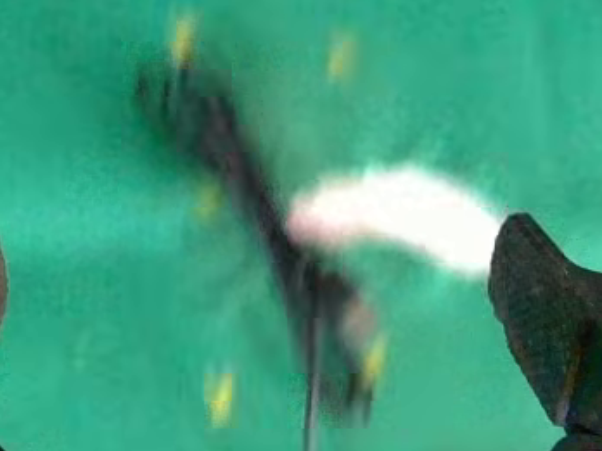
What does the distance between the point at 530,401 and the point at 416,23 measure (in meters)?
0.17

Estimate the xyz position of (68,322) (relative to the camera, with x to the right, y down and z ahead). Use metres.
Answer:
(-0.091, 0.038, 0.286)

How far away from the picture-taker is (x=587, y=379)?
4.77 inches

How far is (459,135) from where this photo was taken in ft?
1.15

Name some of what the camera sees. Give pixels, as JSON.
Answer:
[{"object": "thin black cable", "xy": [268, 230]}]

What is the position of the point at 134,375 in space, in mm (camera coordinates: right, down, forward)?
(-65, 58, 290)

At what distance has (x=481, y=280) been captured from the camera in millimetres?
339

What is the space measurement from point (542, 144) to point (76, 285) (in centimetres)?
21.8

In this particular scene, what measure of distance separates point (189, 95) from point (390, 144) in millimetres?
91

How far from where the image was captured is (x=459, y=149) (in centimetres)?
34.8

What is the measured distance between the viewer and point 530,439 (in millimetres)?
332

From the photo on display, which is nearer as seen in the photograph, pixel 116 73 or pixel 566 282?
pixel 566 282

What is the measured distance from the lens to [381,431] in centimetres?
31.4

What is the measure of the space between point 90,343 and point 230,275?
0.06m

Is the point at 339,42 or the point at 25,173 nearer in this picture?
the point at 25,173

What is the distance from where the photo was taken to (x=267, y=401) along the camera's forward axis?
0.30m

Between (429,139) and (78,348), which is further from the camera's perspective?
(429,139)

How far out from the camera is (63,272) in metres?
0.29
